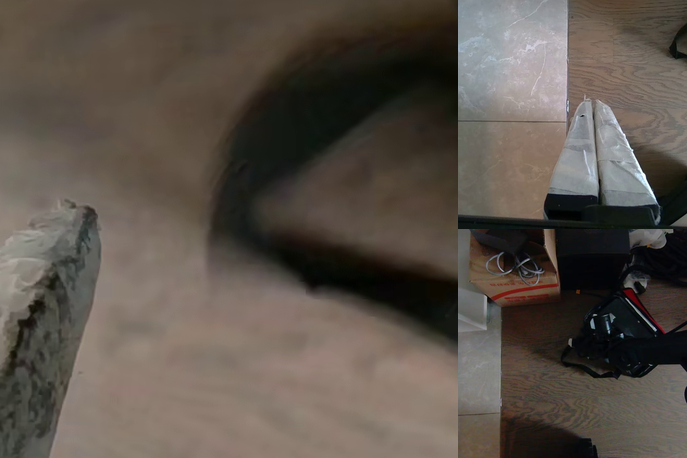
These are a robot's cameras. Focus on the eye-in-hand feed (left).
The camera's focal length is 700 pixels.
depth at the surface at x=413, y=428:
297mm
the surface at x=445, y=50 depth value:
232mm
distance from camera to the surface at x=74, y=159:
330mm
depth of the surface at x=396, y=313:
280mm
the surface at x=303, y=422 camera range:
327mm
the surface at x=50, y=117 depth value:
327mm
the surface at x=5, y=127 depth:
342mm
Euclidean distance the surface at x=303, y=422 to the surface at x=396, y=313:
82mm
